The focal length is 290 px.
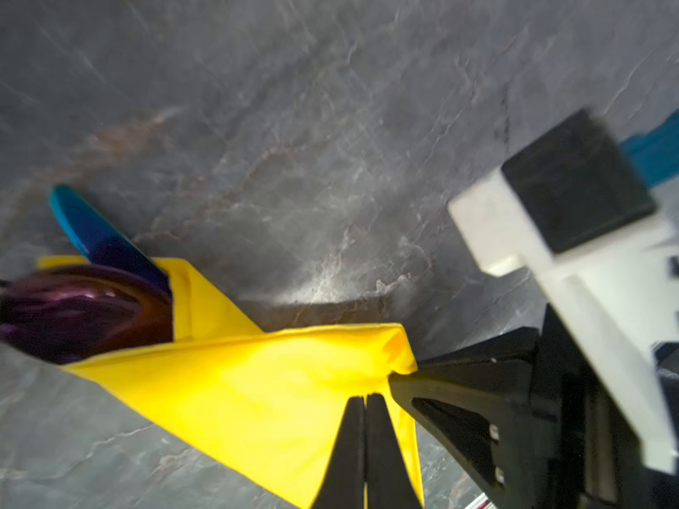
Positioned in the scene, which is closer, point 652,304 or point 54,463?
point 652,304

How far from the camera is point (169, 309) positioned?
11.3cm

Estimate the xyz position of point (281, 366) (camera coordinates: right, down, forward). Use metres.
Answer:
(-0.025, 0.047, 0.130)

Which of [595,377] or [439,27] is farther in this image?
[439,27]

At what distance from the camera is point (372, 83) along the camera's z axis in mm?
129

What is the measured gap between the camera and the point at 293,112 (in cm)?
12.2

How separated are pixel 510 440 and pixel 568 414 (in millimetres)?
22

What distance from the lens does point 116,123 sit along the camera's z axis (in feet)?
0.351

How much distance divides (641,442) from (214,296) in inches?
5.86

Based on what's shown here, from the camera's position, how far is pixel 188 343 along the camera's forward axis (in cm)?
11.4

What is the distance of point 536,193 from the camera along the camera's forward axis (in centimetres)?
7.7

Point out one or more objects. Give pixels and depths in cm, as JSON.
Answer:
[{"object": "utensils", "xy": [79, 309], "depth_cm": 9.8}, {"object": "paper napkin", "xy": [234, 387], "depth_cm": 12.5}]

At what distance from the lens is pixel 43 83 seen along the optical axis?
100 millimetres

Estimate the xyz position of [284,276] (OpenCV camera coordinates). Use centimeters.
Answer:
(-2.5, 1.0, 13.7)

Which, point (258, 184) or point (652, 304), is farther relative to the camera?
point (258, 184)

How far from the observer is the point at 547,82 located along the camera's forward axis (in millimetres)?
156

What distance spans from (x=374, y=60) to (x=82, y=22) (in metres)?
0.104

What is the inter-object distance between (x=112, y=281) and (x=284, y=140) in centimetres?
7.9
